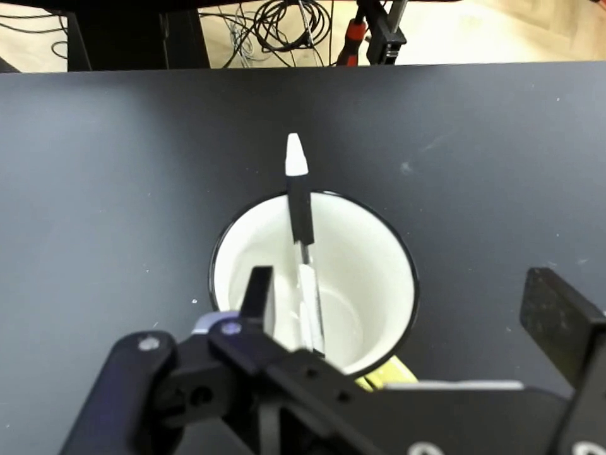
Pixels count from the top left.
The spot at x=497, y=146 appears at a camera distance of 15.5 inches.
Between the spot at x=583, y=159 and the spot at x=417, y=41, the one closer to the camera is the spot at x=583, y=159.
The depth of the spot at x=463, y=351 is 11.4 inches.
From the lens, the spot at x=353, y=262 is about 8.4 inches away.
